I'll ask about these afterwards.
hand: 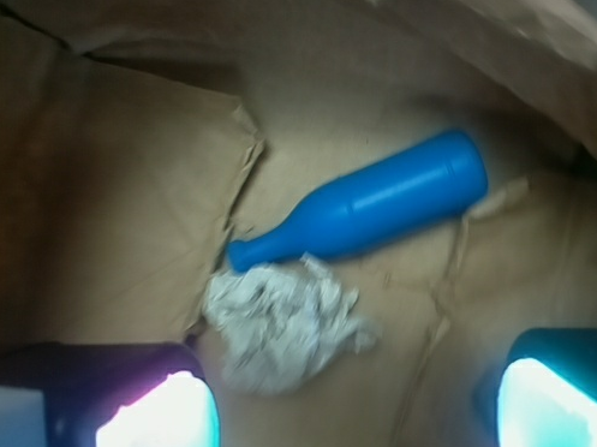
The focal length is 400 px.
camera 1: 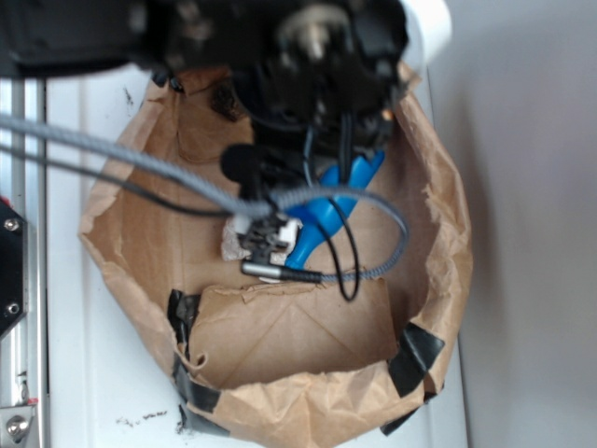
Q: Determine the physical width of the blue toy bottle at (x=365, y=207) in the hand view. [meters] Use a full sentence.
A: In reality, the blue toy bottle at (x=365, y=207) in the hand view is 0.033 m wide.
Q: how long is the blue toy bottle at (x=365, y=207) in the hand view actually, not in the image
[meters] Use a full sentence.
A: The maximum extent of the blue toy bottle at (x=365, y=207) in the hand view is roughly 0.110 m.
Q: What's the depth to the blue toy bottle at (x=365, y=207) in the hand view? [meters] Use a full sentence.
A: The blue toy bottle at (x=365, y=207) in the hand view has a depth from the camera of 0.158 m.
